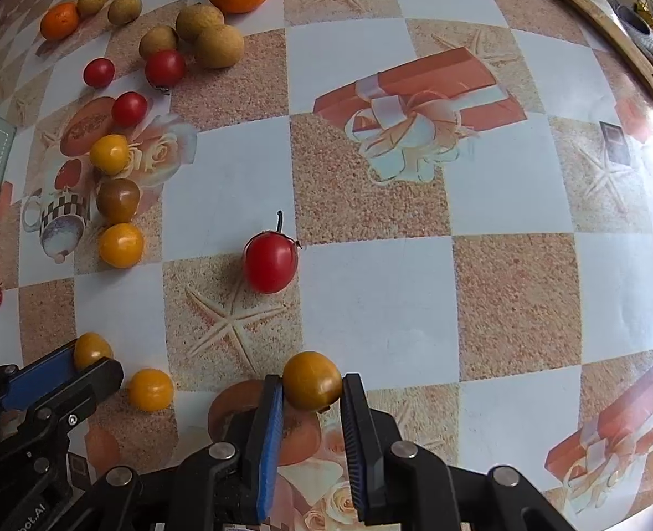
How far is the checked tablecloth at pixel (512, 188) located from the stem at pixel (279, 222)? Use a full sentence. The vector from the checked tablecloth at pixel (512, 188) to the stem at pixel (279, 222) has a length of 105 millimeters.
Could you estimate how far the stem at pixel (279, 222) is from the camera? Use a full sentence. In camera coordinates, the stem at pixel (279, 222) has a depth of 133 millimeters.
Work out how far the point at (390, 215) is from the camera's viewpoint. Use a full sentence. Along the camera's viewing axis, the point at (390, 215) is 141 millimeters out.
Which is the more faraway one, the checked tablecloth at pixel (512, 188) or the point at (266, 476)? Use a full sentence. Of the checked tablecloth at pixel (512, 188) and the point at (266, 476), the camera is farther from the checked tablecloth at pixel (512, 188).
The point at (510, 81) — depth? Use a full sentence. Measured from the camera, the point at (510, 81) is 141 millimeters away.
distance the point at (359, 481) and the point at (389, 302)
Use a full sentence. A straight line from the point at (359, 481) to the point at (389, 302) would be 81 millimeters long.
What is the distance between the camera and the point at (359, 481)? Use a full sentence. The camera is separated from the point at (359, 481) by 65 millimeters.
